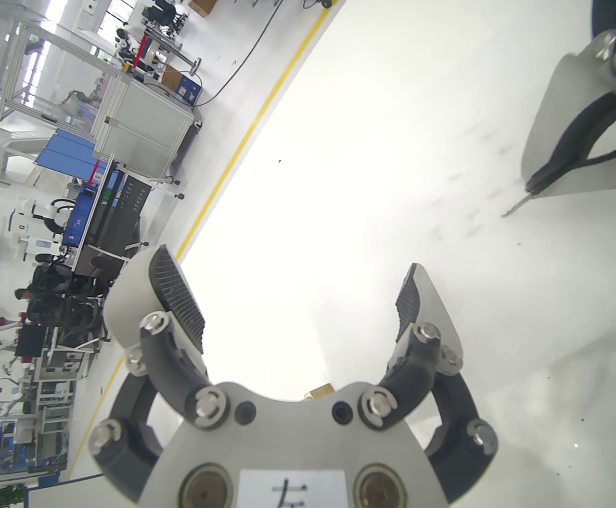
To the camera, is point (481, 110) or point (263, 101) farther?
point (263, 101)

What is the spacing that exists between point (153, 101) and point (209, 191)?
4.196ft

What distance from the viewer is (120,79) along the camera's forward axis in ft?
6.911

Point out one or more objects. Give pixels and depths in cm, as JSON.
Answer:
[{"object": "key", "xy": [515, 206], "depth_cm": 15.2}]

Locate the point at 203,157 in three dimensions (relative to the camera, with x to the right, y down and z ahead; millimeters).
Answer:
(-1036, -1041, 2440)

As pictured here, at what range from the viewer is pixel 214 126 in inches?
95.36

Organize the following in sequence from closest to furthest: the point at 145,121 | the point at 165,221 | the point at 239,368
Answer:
the point at 239,368
the point at 145,121
the point at 165,221

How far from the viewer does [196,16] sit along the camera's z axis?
4612 millimetres

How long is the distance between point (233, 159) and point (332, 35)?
1.854 metres

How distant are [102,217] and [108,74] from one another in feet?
4.830

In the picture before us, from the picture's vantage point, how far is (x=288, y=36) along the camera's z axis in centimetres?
182.2

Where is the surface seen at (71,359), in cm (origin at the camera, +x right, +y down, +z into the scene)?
(-388.0, 179.5, 363.2)

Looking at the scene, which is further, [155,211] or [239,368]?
[155,211]

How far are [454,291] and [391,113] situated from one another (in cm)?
18.2

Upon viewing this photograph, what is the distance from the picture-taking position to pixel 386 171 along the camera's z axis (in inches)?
8.65

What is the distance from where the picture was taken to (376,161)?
22.9 cm

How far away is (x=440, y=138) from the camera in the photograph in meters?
0.192

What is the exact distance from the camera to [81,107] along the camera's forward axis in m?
2.220
